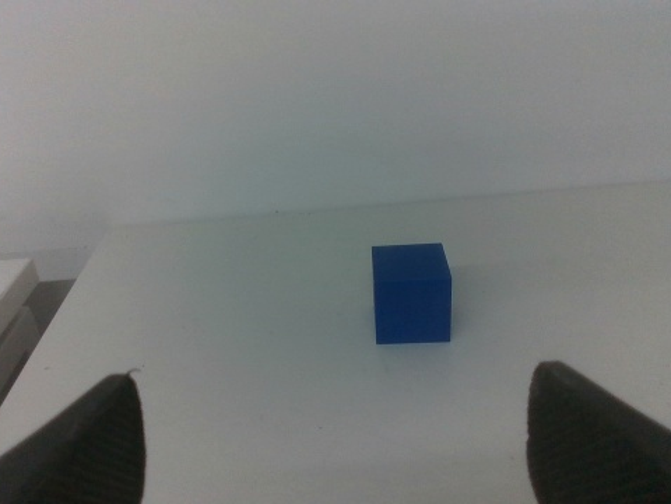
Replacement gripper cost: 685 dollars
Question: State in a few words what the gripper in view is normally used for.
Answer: Grasping and moving objects

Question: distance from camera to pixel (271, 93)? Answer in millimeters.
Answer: About 583 millimetres from the camera.

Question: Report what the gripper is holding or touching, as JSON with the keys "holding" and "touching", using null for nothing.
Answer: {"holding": null, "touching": null}

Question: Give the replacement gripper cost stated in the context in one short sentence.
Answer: The replacement gripper costs 685 dollars.

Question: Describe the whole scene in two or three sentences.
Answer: A single blue cube sits on a plain, pale flat surface in front of a pale wall. Two dark, blurry gripper fingers show at the lower left and lower right, and part of a whitish object is visible at the left edge.

